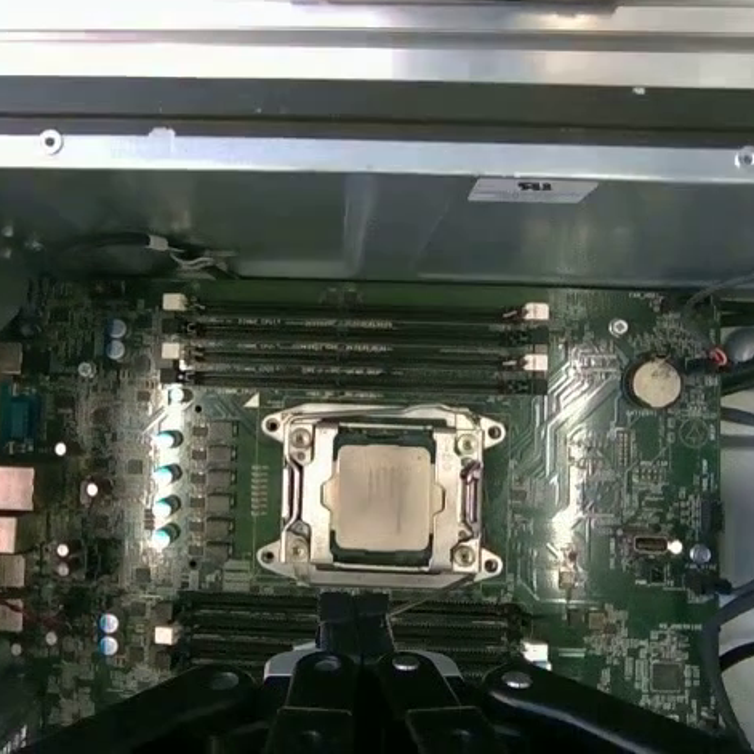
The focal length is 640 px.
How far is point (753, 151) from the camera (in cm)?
12.3
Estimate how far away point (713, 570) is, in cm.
26.3
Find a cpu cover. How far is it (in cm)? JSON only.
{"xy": [381, 429], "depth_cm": 26.9}
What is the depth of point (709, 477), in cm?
26.6
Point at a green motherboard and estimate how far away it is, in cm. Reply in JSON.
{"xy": [588, 465], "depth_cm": 26.8}
